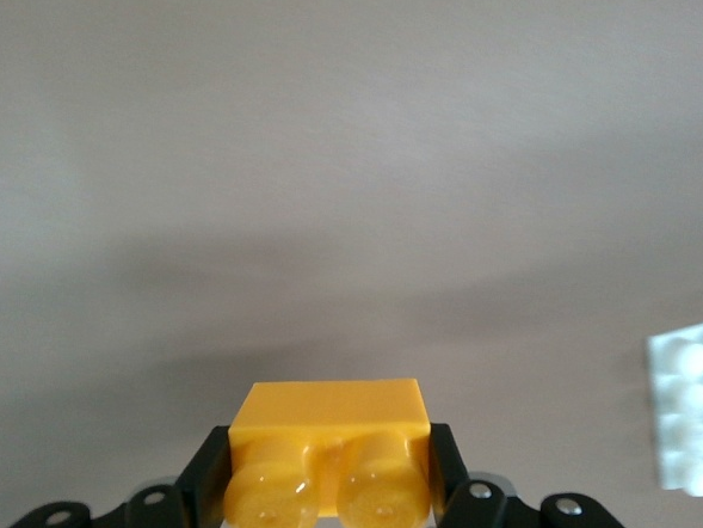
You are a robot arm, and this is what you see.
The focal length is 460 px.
If I drew a straight line from the yellow block seen at column 331, row 443 to the spot at column 104, row 132, how long would it be, in centimeters?
Measured in 3D, the distance from the yellow block seen at column 331, row 443 to the spot at column 104, row 132 is 23.4 centimetres.
How far off is the spot at column 78, row 132 from whoever took this picture, in centimeters?
Relative to the camera, the spot at column 78, row 132 sits at a depth of 27.3 centimetres.
Let me know the depth of the yellow block seen at column 331, row 443. Use centimeters.
From where the picture was taken, the yellow block seen at column 331, row 443 is about 14.1 centimetres away.
In this photo, does the spot at column 217, row 521 lie less than 23 centimetres from the point the shot was taken from? Yes or no?
Yes
How far into the scene is the spot at column 176, row 40, counting from the camera, in centimeters?
The camera sees the spot at column 176, row 40 at a depth of 27.1 centimetres.
From the camera, how far is the spot at column 427, row 289, in centimeters?
The camera sees the spot at column 427, row 289 at a depth of 31.0 centimetres.
Could you estimate how far the spot at column 104, row 132 is from the camera, in centimeters?
The camera is separated from the spot at column 104, row 132 by 27.4 centimetres.
